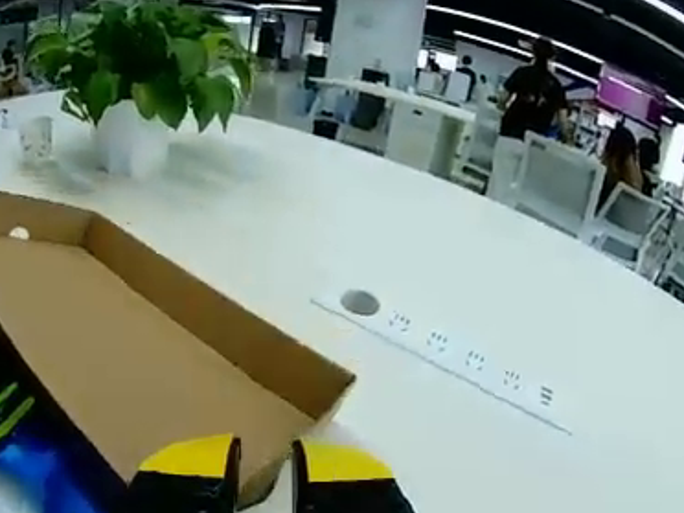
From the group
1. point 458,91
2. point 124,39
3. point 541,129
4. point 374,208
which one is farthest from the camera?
point 458,91

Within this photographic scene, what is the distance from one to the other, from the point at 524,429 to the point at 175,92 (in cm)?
58.1

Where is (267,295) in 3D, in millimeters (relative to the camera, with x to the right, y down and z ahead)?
(-71, 38, 369)

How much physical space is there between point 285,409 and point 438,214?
20.13 inches

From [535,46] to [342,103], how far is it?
2.79 m

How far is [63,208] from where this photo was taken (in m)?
0.29

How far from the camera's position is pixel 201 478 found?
7.4cm

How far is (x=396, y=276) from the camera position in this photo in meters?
0.45

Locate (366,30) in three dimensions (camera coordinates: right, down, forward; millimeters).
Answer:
(482, -3122, 4786)

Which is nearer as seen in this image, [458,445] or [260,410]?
[260,410]

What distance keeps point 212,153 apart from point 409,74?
508.2cm

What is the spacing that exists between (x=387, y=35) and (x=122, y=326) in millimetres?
5575

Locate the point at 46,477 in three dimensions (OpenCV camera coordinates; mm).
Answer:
(-121, 98, 111)

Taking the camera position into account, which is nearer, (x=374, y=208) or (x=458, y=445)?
(x=458, y=445)

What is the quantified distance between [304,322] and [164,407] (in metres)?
0.19

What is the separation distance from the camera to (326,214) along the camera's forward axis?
0.57 meters

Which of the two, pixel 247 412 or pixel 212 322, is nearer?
pixel 247 412

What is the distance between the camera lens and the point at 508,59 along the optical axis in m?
5.58

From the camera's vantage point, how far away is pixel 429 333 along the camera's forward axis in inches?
14.67

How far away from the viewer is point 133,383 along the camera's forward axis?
0.560 ft

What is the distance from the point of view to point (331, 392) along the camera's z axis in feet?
0.79

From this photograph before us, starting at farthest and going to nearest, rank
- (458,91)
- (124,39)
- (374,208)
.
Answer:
(458,91) > (374,208) > (124,39)

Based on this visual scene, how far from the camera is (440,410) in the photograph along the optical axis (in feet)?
0.95
